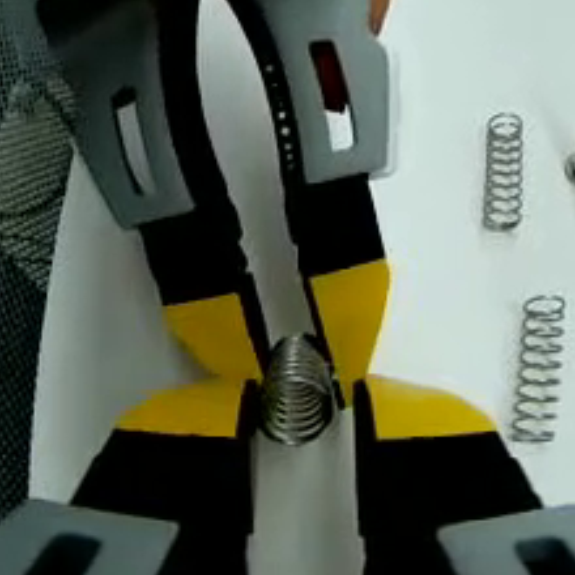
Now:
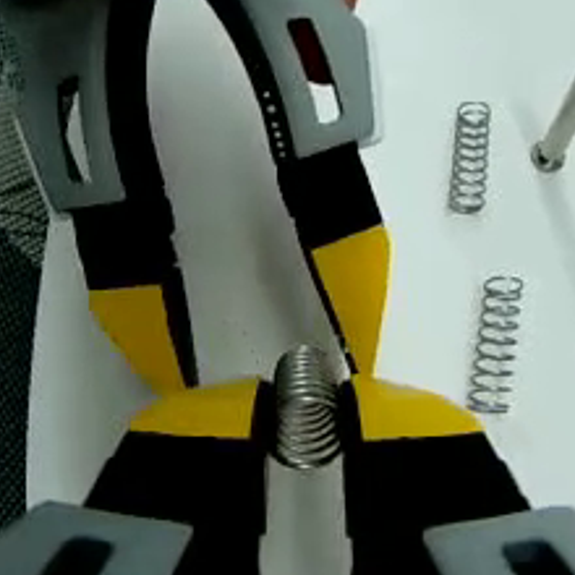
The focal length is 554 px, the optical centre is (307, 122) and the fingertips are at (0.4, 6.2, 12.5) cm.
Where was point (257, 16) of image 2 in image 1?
[281, 38]
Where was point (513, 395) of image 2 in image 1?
[558, 422]
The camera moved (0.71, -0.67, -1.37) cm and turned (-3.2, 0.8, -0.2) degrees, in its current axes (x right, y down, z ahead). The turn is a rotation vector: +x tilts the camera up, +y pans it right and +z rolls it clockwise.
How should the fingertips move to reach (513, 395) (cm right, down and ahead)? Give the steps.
Same point in image 1: (558, 422)
Lens distortion: too large to triangulate
Estimated depth: about 17.6 cm
Right of the camera: about 7.6 cm
Down from the camera: about 10.1 cm
Offset = (right, down, depth) - fingertips = (7.6, 10.1, 17.6) - (0.4, 6.2, 12.5) = (7.2, 3.9, 5.1) cm
Is that point where the fingertips would close? no
